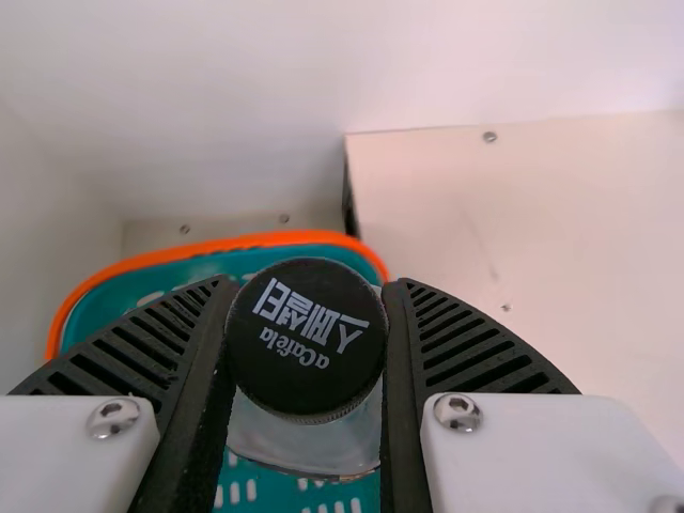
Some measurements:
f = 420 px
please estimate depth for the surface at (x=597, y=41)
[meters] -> 0.405m
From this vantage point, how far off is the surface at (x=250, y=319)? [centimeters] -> 9.9cm
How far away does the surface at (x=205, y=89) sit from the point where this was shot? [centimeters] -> 40.4cm
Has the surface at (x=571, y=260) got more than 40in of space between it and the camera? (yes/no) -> no
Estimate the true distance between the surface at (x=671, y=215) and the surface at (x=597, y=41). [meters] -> 0.206m
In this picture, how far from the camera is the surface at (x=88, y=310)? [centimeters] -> 34.5cm
